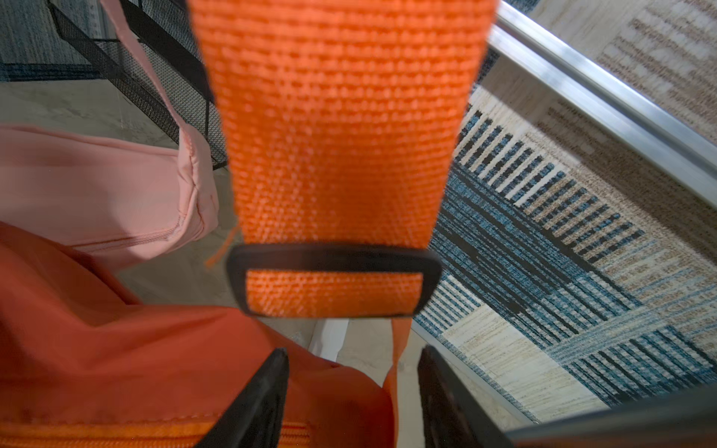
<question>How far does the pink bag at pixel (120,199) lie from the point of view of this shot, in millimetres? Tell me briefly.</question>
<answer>The camera is 214 mm from the pink bag.</answer>
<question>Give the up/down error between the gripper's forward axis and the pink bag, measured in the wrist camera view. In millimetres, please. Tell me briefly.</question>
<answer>Approximately 8 mm up.</answer>
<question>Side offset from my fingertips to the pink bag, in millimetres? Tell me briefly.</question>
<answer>201 mm left to line up with the pink bag.</answer>
